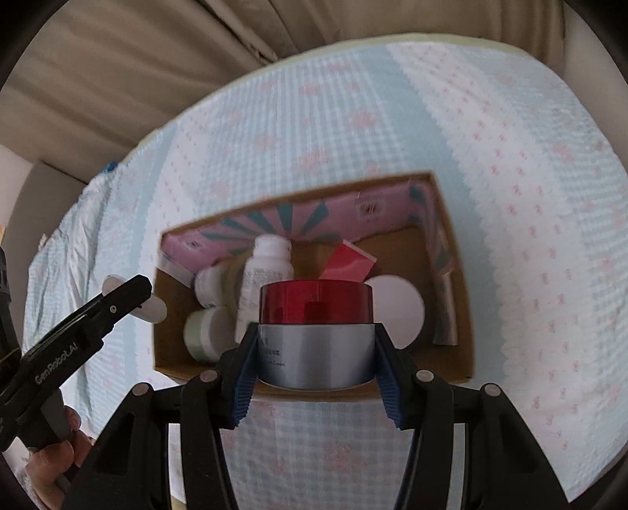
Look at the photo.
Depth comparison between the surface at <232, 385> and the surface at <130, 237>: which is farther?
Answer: The surface at <130, 237>.
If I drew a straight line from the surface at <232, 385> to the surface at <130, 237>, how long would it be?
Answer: 0.620 metres.
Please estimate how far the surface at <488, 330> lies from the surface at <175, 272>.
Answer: 0.399 metres.
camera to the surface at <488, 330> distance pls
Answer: 0.217 metres.
